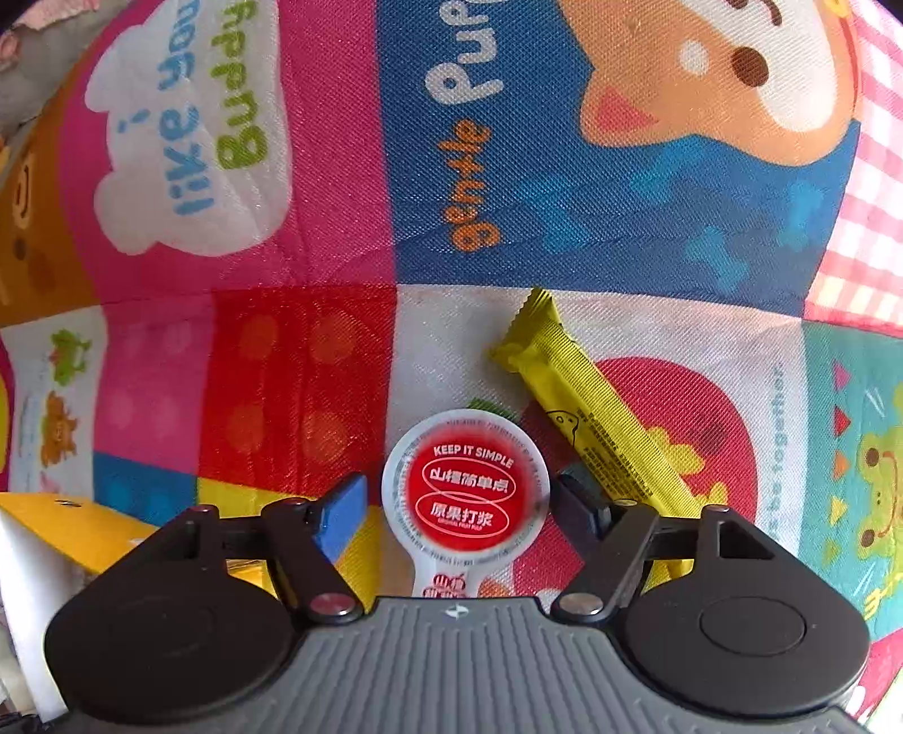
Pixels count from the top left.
Is the horizontal gap from the long yellow snack bar to the right edge bigger than half the image width?
Answer: No
With the gripper at the image centre, which of its sides is more likely to bump the long yellow snack bar, left or right?
Answer: Right
